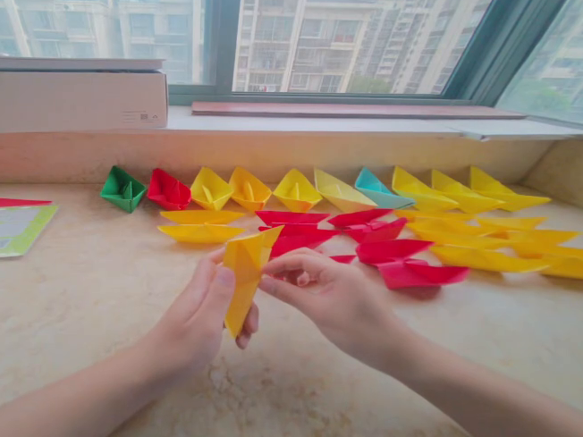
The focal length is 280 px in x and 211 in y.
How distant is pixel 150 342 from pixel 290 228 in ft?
0.992

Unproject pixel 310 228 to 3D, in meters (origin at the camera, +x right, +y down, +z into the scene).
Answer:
(0.027, 0.019, 0.497)

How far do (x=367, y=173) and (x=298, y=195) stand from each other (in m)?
0.193

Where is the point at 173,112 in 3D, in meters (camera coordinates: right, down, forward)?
(-0.253, -0.311, 0.552)

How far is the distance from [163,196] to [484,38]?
3.352ft

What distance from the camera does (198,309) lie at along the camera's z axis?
0.238 m

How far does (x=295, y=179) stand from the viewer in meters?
0.608

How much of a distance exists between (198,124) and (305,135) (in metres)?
0.221

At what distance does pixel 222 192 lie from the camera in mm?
536

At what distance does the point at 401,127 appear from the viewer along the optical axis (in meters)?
0.655

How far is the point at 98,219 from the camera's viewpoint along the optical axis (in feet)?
1.392

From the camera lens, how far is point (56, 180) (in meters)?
0.496

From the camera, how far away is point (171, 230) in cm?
41.6

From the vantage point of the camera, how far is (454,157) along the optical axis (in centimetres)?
75.0

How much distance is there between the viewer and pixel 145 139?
47.5 centimetres

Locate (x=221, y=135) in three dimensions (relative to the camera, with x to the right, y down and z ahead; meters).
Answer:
(-0.131, -0.215, 0.523)
